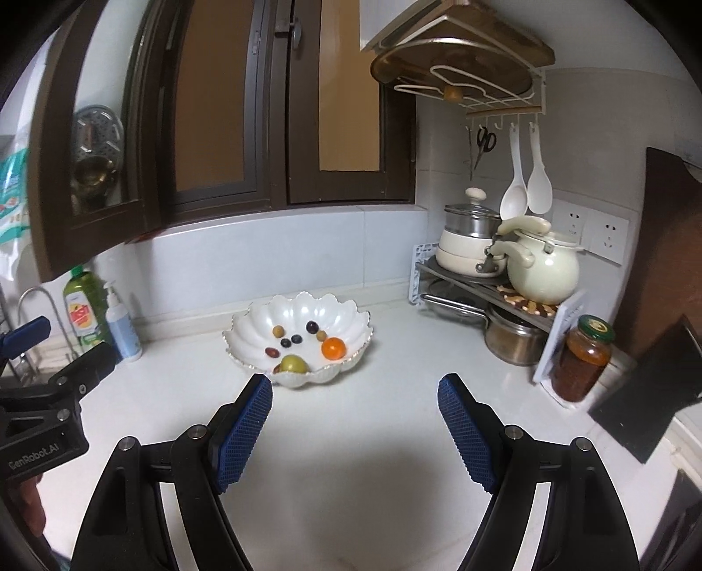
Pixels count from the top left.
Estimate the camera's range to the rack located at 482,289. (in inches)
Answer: The camera is 20 inches from the rack located at 482,289.
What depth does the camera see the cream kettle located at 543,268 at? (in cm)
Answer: 39 centimeters, roughly.
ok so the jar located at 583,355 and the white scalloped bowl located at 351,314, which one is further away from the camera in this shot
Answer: Farther: the white scalloped bowl
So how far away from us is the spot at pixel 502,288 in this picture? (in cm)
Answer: The depth is 49 centimeters.
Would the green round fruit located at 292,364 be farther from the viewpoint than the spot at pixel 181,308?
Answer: No.
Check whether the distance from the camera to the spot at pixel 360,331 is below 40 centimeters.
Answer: No.
